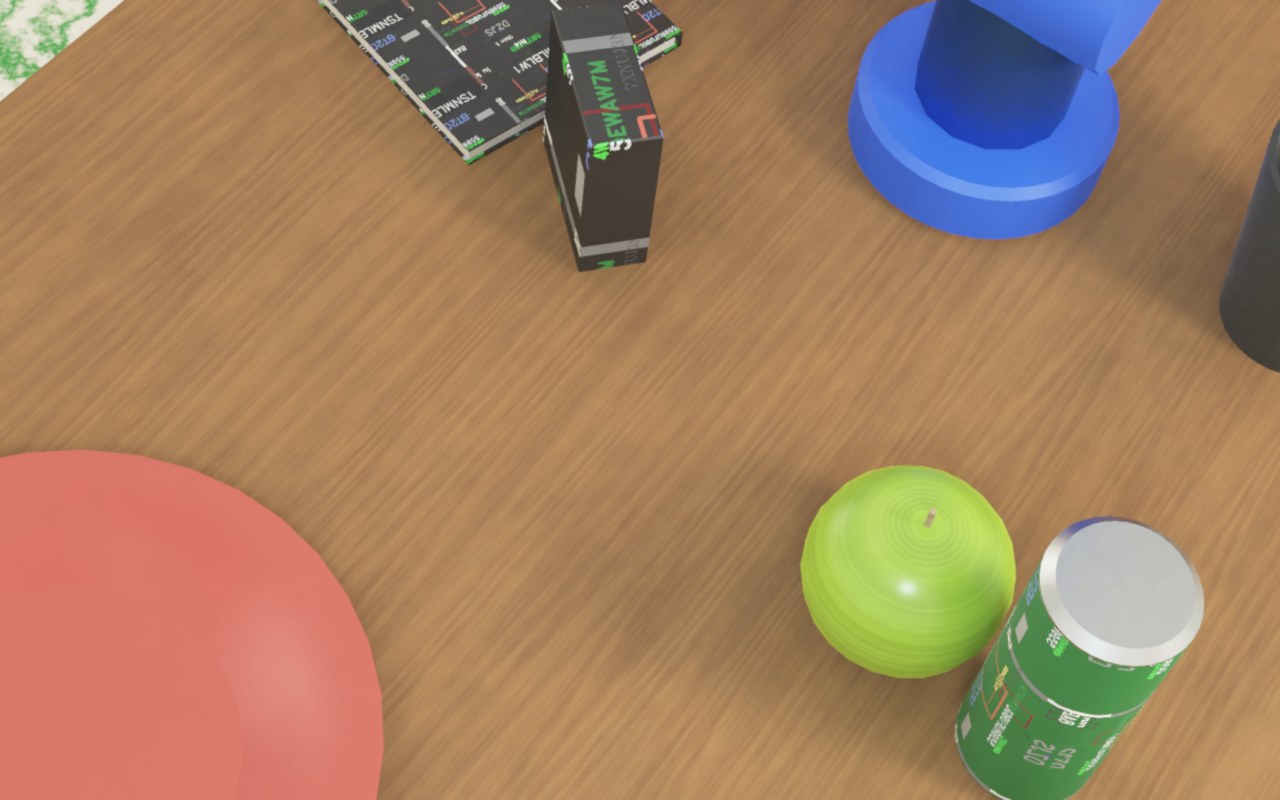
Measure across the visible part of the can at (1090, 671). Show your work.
Physical size ≈ 5.1 cm
Endpoints: (1006, 623), (1145, 703)
Apparent size = √((1145 − 1006)² + (703 − 623)²) = 160 px
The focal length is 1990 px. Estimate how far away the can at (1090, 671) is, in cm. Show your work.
Depth = focal length × physical size ÷ apparent size = 1990 × 5.1 ÷ 160 = 63.4 cm
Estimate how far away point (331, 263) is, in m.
0.833
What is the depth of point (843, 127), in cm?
89.4
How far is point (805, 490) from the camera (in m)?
0.793
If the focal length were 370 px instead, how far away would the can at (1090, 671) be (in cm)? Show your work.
Depth = focal length × physical size ÷ apparent size = 370 × 5.1 ÷ 160 = 11.8 cm
